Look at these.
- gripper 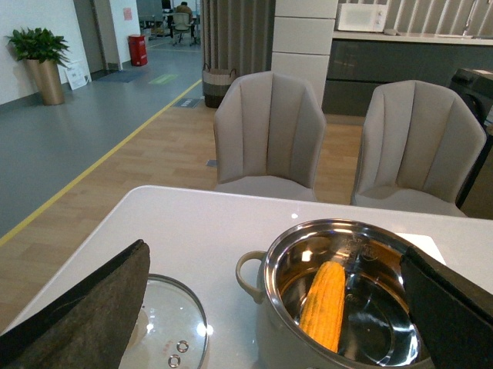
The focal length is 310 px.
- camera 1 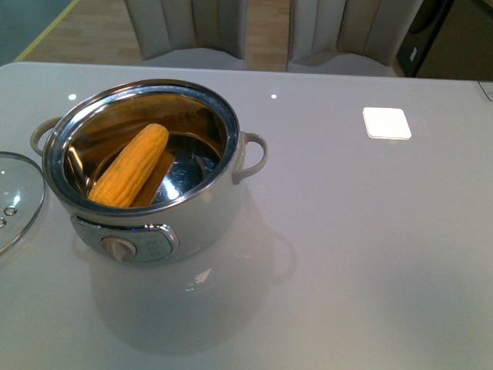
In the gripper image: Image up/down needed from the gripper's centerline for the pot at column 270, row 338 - down
